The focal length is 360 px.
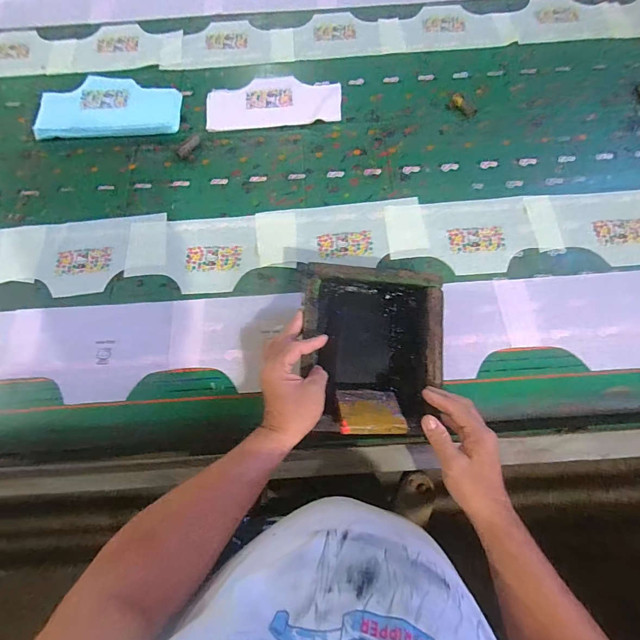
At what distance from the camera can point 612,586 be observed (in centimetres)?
136.1

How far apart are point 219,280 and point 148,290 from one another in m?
0.13

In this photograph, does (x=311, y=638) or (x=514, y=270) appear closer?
(x=311, y=638)

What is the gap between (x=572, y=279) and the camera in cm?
63.3

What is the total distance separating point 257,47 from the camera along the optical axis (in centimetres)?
88.2

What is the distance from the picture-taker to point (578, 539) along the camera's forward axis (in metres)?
1.42

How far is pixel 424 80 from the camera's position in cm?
82.3

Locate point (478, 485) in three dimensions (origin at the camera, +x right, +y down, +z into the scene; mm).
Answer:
(180, 188, 414)

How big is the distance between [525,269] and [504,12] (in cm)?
72.7

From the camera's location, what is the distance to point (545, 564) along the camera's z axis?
1.231 ft

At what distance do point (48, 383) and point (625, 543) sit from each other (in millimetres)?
1849

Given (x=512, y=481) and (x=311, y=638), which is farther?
(x=512, y=481)

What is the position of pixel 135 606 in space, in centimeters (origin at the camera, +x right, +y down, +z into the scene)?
(-17.1, 26.5, 33.7)

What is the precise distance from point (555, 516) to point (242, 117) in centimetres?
175.9

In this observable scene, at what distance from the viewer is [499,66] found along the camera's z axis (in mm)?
828

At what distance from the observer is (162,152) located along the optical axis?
2.528 ft

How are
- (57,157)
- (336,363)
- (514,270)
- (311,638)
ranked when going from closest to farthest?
(311,638)
(336,363)
(514,270)
(57,157)

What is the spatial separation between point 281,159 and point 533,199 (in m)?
0.50

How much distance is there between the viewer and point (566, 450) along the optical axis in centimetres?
55.9

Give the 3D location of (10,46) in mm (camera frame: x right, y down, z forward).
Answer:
(-793, -699, 932)

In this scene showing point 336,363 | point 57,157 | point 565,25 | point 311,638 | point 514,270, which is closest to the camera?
point 311,638

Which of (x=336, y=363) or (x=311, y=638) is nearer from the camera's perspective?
(x=311, y=638)

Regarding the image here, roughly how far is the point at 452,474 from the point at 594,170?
67.9 centimetres
